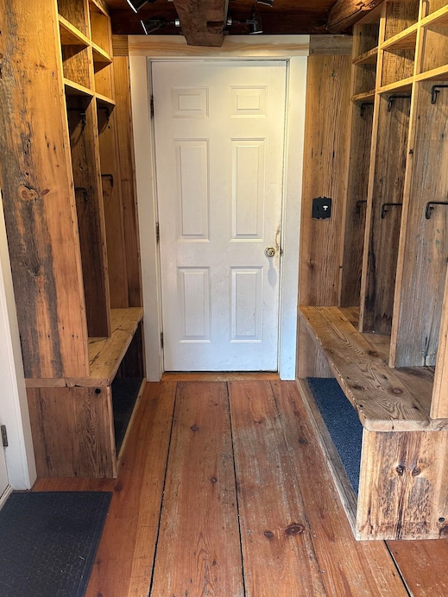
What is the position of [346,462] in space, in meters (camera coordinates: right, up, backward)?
(0.61, -0.82, -2.36)

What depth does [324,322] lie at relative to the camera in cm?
289

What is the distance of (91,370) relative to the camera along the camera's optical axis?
2.26 metres

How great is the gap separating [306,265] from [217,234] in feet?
2.08

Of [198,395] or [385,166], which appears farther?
[198,395]

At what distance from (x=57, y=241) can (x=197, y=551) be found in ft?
4.64

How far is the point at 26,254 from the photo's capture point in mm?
2067

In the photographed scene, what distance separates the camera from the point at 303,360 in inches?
130

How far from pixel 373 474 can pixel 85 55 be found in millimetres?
2334

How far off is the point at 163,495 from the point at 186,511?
16cm

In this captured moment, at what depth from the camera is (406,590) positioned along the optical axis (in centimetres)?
173

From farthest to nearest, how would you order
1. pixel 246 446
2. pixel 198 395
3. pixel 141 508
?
pixel 198 395
pixel 246 446
pixel 141 508

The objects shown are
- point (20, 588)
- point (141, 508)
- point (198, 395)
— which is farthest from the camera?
point (198, 395)

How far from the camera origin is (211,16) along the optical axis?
6.91 feet

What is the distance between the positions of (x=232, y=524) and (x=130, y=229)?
6.14 feet

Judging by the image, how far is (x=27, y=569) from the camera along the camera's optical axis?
1804 mm

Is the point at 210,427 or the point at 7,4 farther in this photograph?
the point at 210,427

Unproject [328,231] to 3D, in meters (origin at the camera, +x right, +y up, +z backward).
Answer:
(0.69, 0.44, -3.12)

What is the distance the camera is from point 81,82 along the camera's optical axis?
2.35 meters

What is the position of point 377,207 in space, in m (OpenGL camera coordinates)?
(0.82, 0.48, -2.50)

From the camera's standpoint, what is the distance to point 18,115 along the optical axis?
1.91m

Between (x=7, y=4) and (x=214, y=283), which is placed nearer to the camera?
(x=7, y=4)

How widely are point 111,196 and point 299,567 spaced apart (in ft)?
7.54
